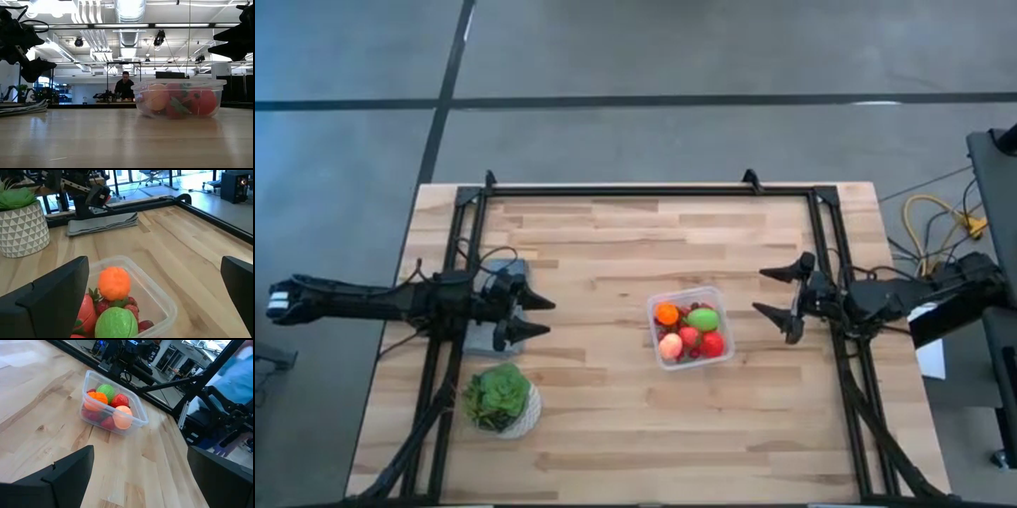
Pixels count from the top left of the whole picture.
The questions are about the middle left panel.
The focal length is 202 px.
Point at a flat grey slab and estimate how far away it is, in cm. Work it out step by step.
Pixel: (106, 223)
Endpoints: (67, 228), (137, 217)
Size in the image = √((137 - 67)² + (228 - 217)²) = 71 px
True size ≈ 23.0 cm
Distance from the camera = focal length × true size / size in the image = 202 × 23.0 / 71 = 65.4 cm
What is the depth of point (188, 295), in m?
0.342
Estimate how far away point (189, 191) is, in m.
4.574
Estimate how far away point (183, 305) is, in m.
0.321
